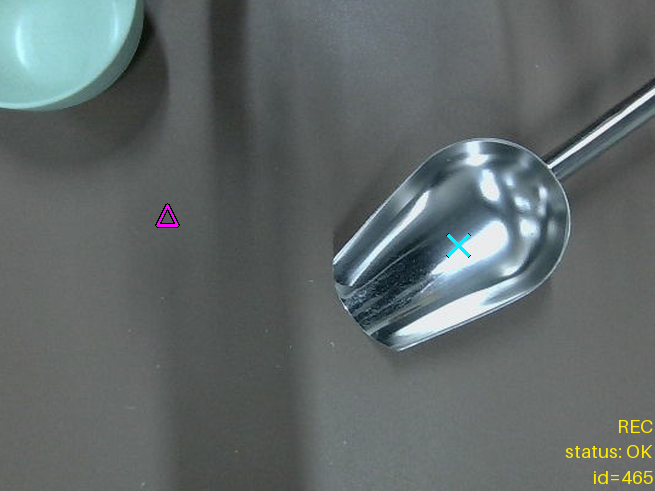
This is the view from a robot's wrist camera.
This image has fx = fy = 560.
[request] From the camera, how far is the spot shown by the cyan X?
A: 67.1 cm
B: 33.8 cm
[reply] B: 33.8 cm
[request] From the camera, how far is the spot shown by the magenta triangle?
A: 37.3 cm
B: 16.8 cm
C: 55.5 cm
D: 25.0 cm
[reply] A: 37.3 cm
